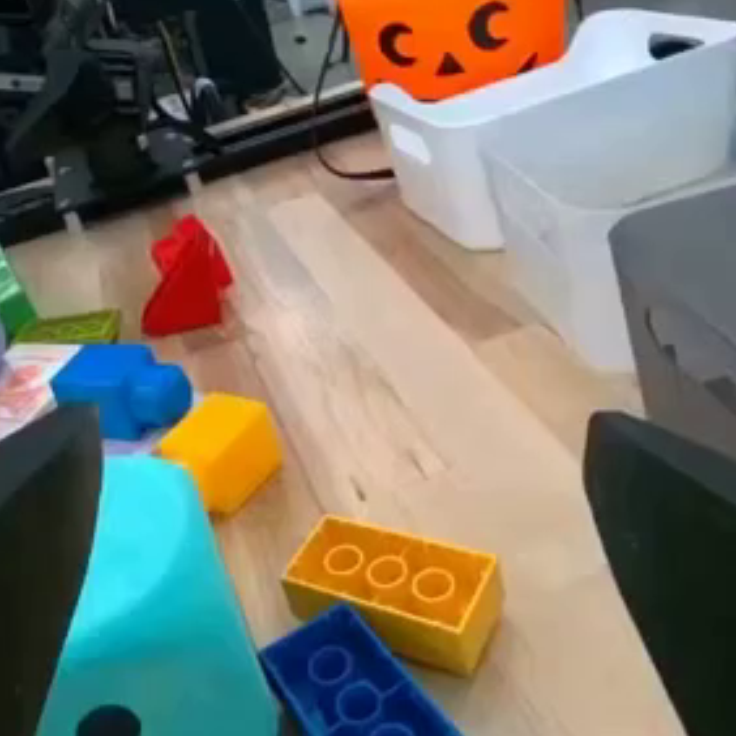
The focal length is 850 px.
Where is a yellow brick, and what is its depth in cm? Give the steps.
Pixel: (223, 439)
Opposite edges: (192, 409), (260, 482)
Span in the image = sqrt((260 - 192)^2 + (482 - 409)^2) = 100 px
Actual span: about 4.1 cm
Distance from the camera = focal length * actual span / span in the image = 850 * 4.1 / 100 = 34.8 cm
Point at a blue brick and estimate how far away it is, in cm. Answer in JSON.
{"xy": [361, 708], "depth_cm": 23.4}
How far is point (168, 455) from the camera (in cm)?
34.5
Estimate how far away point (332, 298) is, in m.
0.495
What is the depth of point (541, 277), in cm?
40.1
